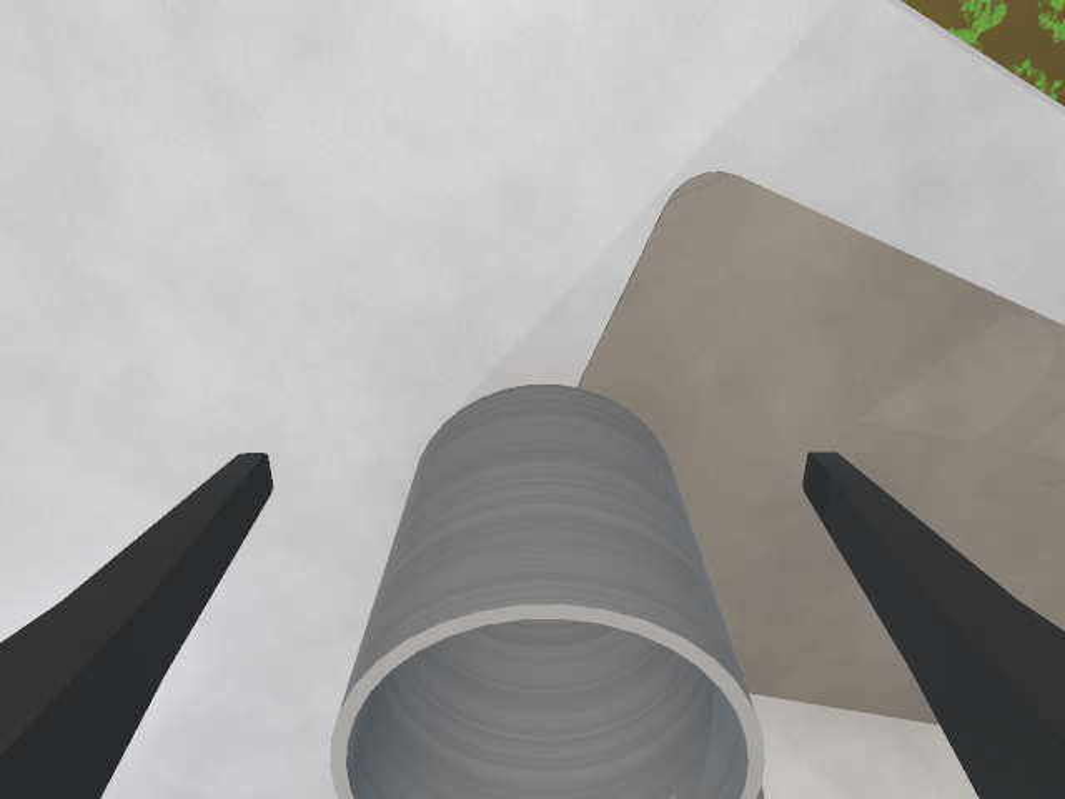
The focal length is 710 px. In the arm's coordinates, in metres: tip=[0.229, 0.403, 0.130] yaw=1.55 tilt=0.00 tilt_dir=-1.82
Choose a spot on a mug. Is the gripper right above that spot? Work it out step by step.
Mug: at (546, 691)
Where the gripper would land: (537, 347)
Error right in the picture ≈ 0.003 m
Error up in the picture ≈ -0.089 m
Picture right, in the arm's axes = (cos(yaw), sin(yaw)) = (cos(1.55), sin(1.55)) = (0.021, 1.000)
Picture up, in the arm's axes = (-sin(yaw), cos(yaw)) = (-1.000, 0.021)
Move = error right * picture right + error up * picture up = 0.003 * (0.021, 1.000) + (-0.089) * (-1.000, 0.021) = (0.089, 0.001) m
Target = tip + move = (0.229, 0.403) + (0.089, 0.001) = (0.318, 0.404) m
Length of the move = sqrt(0.089^2 + 0.001^2) = 0.089 m
Lined up (within 0.02 m)? 0.089 >= 0.02, so no
